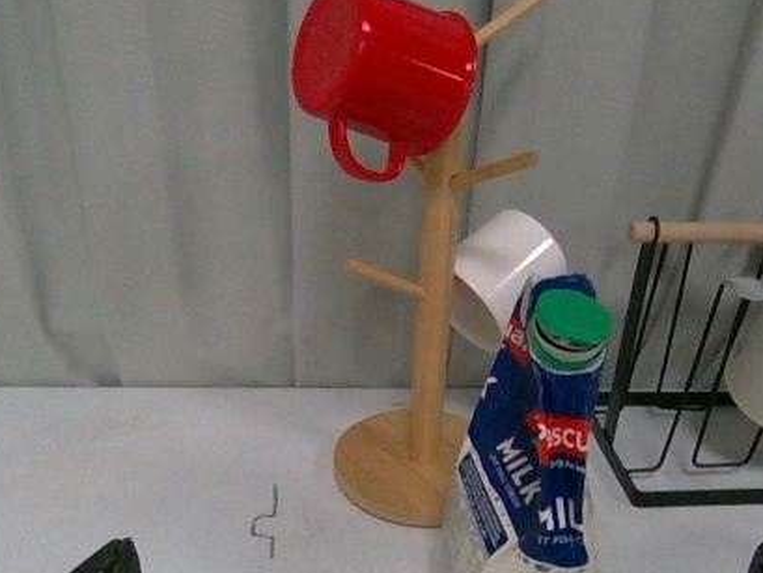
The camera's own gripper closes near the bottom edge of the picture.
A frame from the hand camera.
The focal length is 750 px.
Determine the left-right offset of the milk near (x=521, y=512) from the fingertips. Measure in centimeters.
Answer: right by 5.8
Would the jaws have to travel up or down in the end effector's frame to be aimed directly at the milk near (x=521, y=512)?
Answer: down
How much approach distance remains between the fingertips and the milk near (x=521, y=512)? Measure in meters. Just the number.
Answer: 0.168
